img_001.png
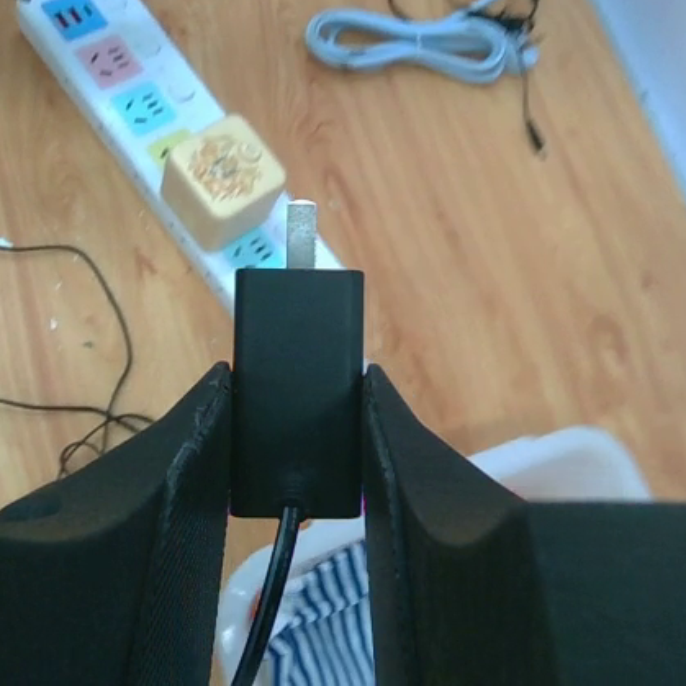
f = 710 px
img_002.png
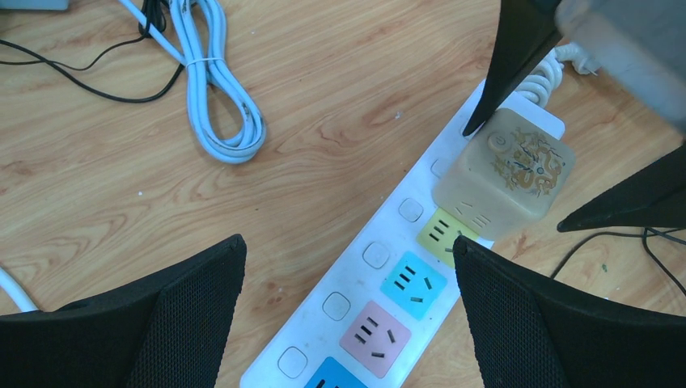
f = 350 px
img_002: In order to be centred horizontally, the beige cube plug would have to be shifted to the left.
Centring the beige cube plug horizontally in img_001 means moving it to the right.
